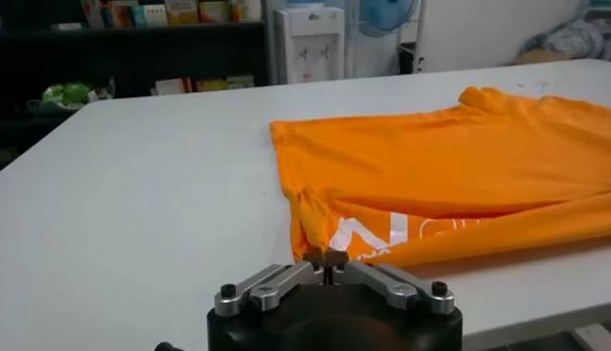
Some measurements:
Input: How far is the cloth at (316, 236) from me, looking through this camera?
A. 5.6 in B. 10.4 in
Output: B
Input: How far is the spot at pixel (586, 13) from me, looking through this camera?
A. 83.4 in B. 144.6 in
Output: A
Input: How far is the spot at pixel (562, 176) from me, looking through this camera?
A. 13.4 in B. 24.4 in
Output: A
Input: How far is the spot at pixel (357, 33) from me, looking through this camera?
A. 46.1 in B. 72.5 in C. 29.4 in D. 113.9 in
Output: B
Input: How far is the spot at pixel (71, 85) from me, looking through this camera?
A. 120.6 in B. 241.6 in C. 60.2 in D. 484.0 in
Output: C
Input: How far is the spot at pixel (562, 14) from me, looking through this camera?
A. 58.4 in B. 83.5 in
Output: B
